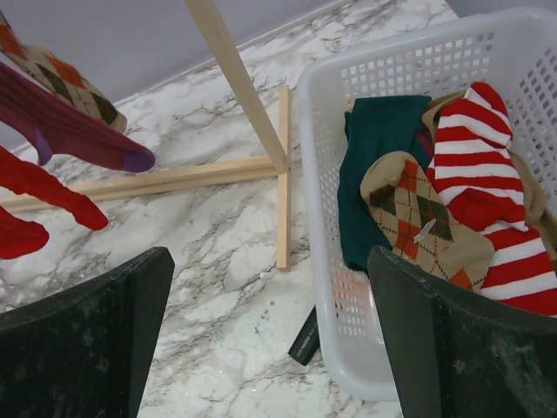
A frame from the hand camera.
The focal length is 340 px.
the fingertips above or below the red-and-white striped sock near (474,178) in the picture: below
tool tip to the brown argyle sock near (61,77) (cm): 41.4
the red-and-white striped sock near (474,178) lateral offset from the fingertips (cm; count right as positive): 20.1
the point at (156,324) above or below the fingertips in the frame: below
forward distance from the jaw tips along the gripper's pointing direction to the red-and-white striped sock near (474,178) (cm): 16.2
